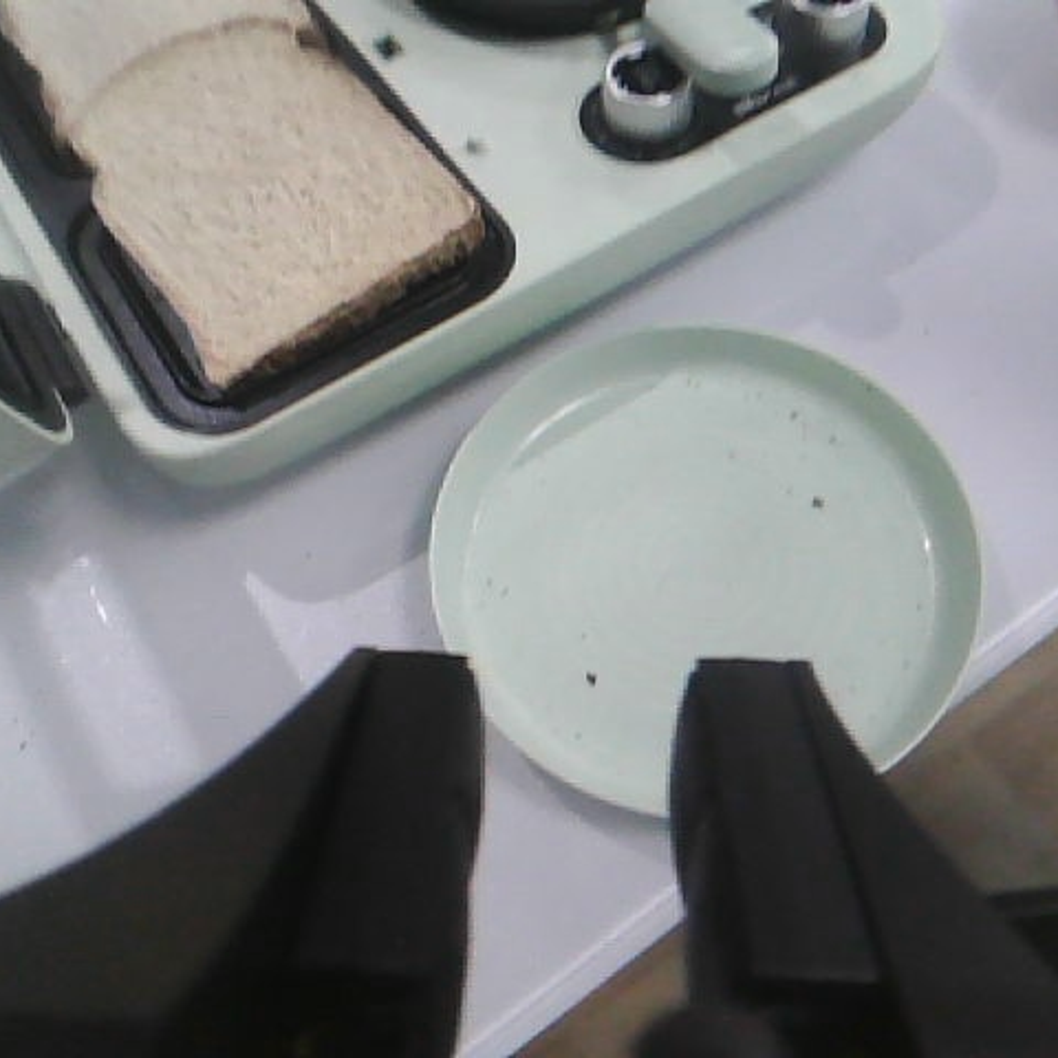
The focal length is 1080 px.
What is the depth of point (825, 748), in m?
0.098
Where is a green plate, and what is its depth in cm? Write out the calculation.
Pixel: (677, 497)
Opposite edges: (437, 618), (968, 507)
Size in pixels = sqrt((968 - 437)^2 + (618 - 507)^2) = 542 px
Actual size: about 18.5 cm
Distance from the camera = focal length * actual size / size in pixels = 1080 * 18.5 / 542 = 36.9 cm
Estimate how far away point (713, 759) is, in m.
0.095
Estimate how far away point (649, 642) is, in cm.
37.2
